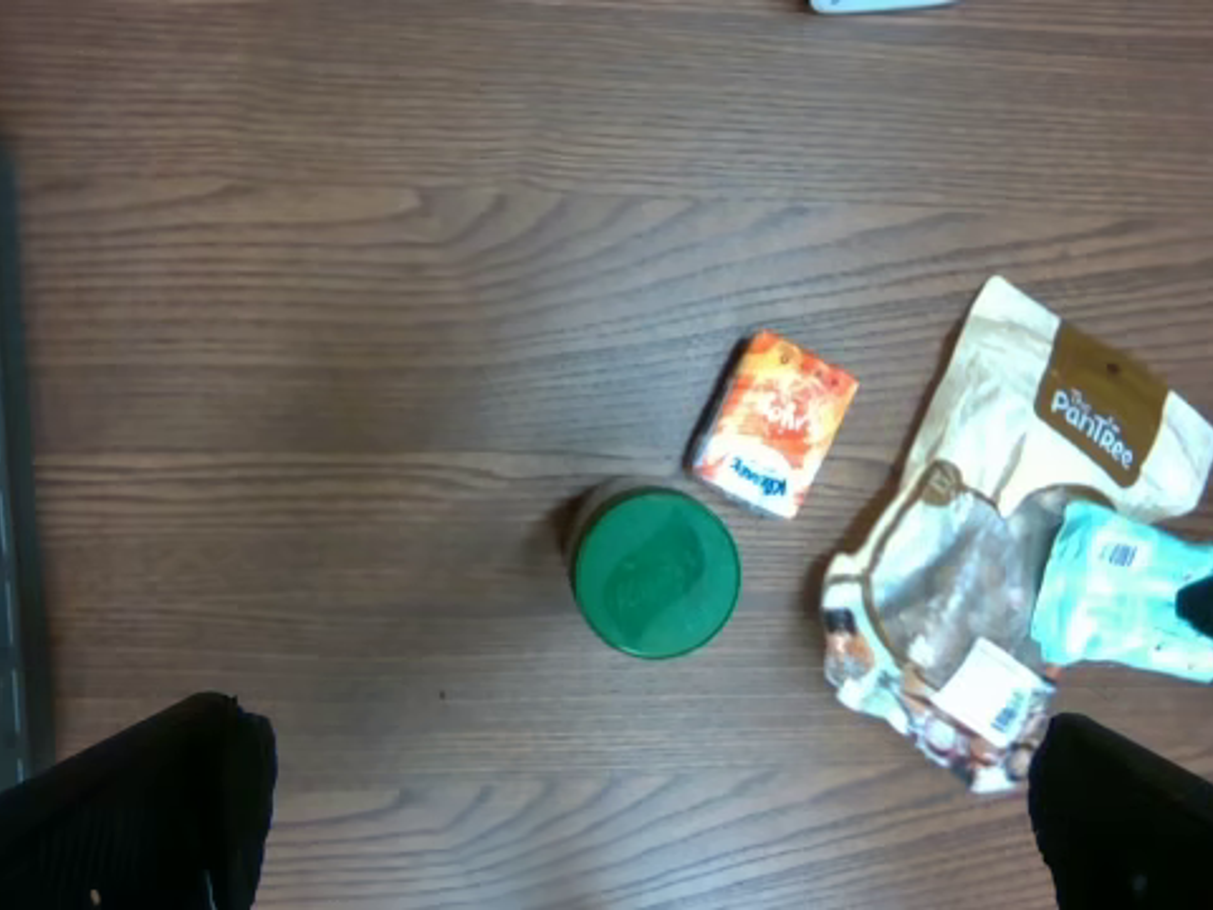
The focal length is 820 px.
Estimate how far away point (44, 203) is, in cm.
36.1
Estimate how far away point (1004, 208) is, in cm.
41.7
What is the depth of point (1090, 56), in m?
0.419
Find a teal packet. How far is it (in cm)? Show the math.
Pixel: (1123, 567)
Edges: (1128, 665), (1146, 527)
Span in the image = sqrt((1146 - 1128)**2 + (665 - 527)**2) = 139 px
Real span ~ 7.2 cm
Depth = focal length * real span / span in the image = 820 * 7.2 / 139 = 42.5 cm
